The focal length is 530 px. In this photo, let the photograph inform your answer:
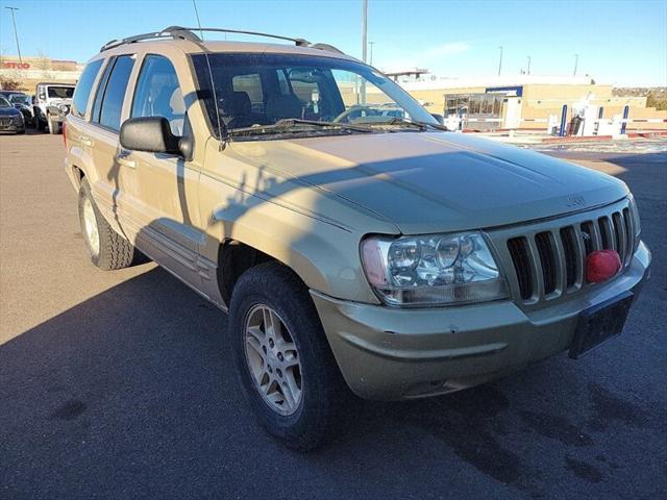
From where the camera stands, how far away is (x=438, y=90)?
5044 cm

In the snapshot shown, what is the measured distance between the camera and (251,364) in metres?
2.78

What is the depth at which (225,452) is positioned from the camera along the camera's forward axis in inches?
100

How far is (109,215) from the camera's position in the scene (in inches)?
176

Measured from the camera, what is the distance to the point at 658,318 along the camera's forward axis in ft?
13.1

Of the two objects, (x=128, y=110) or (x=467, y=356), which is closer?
(x=467, y=356)

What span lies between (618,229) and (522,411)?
1072mm

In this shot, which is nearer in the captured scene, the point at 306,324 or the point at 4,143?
the point at 306,324

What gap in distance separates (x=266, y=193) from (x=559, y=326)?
1.38 meters

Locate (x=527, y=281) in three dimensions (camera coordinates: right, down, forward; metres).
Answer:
(0.79, 0.13, 2.16)

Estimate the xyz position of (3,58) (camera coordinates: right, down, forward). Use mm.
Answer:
(-45101, -26149, 72750)

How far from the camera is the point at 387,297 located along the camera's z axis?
2.02m

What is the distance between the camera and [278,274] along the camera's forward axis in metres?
2.41

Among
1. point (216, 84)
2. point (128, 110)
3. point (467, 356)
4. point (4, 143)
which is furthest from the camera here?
point (4, 143)

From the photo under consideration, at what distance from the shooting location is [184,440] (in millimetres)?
2631

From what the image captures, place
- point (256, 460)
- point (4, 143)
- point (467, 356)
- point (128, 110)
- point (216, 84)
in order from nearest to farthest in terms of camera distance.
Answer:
1. point (467, 356)
2. point (256, 460)
3. point (216, 84)
4. point (128, 110)
5. point (4, 143)

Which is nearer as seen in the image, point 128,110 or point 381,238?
point 381,238

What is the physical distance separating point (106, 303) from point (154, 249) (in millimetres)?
1061

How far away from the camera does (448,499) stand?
224 centimetres

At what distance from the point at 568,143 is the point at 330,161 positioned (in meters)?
22.0

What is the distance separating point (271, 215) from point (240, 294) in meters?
0.49

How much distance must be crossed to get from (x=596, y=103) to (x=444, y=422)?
4764 cm

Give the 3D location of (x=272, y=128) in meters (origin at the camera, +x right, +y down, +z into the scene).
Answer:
(-0.35, -0.70, 3.07)
